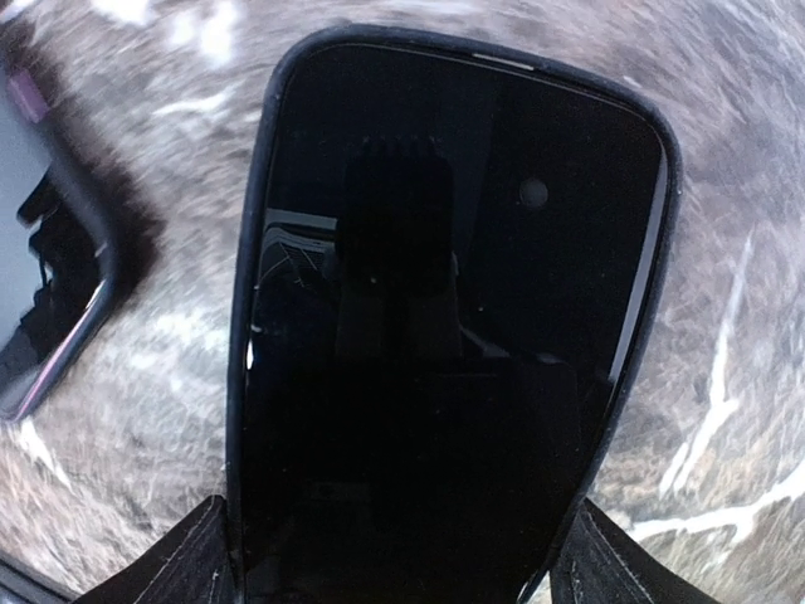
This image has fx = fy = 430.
Q: I need to know whether the phone at x=462, y=200 is less than 3.1 centimeters from the hand's fingertips.
Options: Yes | No
A: No
